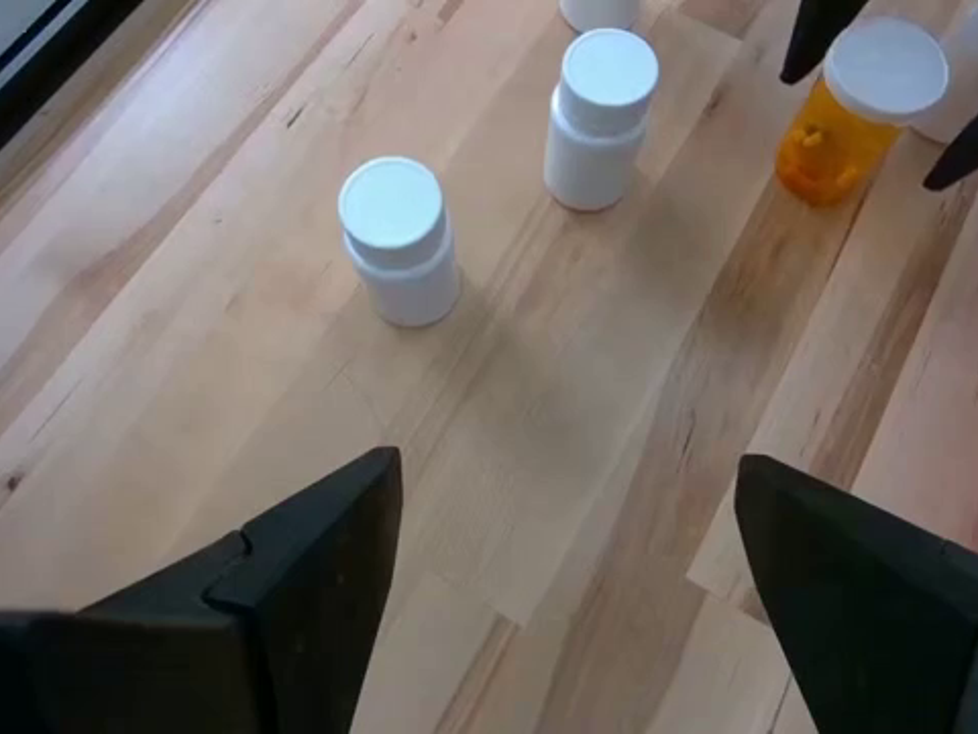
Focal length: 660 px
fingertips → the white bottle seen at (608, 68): 7.3 inches
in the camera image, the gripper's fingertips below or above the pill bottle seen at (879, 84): Below
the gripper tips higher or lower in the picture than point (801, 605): Higher
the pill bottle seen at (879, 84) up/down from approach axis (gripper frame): 2.9 inches up
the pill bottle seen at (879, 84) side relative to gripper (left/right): Right
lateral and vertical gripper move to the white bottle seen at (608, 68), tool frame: 0.8 inches right, 3.1 inches up
